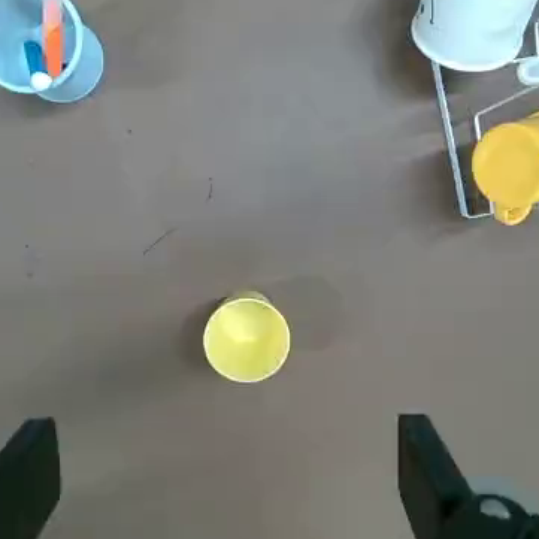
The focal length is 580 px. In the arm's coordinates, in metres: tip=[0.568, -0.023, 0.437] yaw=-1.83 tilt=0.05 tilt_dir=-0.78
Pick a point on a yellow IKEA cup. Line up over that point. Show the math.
Yellow IKEA cup: at (247, 338)
Where the gripper would land: (247, 240)
Gap right in the image ≈ -0.001 m
Gap up in the image ≈ -0.098 m
Image right, in the arm's axes = (cos(yaw), sin(yaw)) = (cos(-1.83), sin(-1.83)) = (-0.256, -0.967)
Image up, in the arm's axes = (-sin(yaw), cos(yaw)) = (0.967, -0.256)
Move = gap right * image right + gap up * image up = -0.001 * (-0.256, -0.967) + (-0.098) * (0.967, -0.256) = (-0.095, 0.026) m
New position = tip + move = (0.568, -0.023) + (-0.095, 0.026) = (0.473, 0.003) m
Distance to move = sqrt((-0.095)^2 + 0.026^2) = 0.098 m
Lined up before the move (within 0.02 m)? 0.098 >= 0.02, so no
